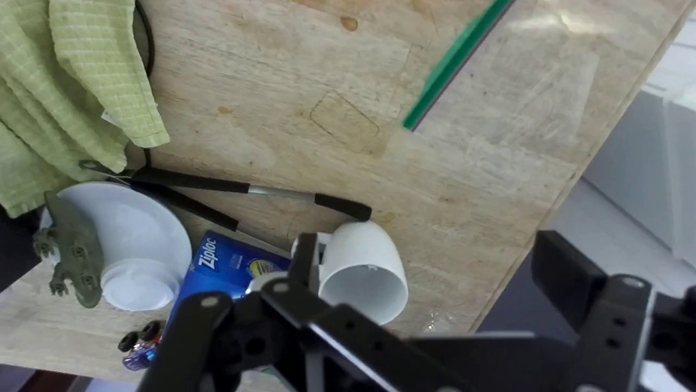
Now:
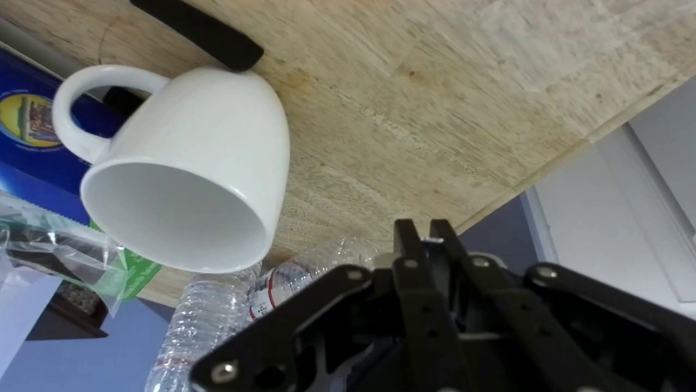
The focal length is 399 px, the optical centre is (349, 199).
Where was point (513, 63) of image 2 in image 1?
[495, 182]
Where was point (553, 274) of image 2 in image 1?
on the gripper
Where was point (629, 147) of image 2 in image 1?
[608, 205]
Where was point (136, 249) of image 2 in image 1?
hidden
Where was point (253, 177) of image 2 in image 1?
[393, 265]
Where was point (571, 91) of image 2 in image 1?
[530, 187]
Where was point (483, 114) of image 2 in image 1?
[490, 210]
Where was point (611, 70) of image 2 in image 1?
[545, 173]
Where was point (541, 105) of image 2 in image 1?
[518, 197]
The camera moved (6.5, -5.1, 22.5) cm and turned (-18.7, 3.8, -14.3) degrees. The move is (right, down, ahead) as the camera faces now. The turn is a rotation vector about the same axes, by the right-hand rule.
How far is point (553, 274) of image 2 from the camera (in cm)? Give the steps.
Match in image 1: it moves with the camera, so can't triangulate
Depth ≈ 11.8 cm
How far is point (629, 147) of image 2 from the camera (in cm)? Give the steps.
Match in image 1: (608, 205)
Lens distortion: small
Corrected for the turn = (608, 205) rotated by (18.7, -3.8, 14.3) degrees = (584, 136)
Disparity in x = 584 - 629 = -45 px
Pixels from centre = 584 - 349 = 235 px
Depth = (focal length · move right - pixels from centre · move ahead) / disparity = (399 · 6.5 - 235 · 22.5) / (-45) = (2593.5 - 5287.5) / (-45) = -2694 / (-45) = 59.9 cm
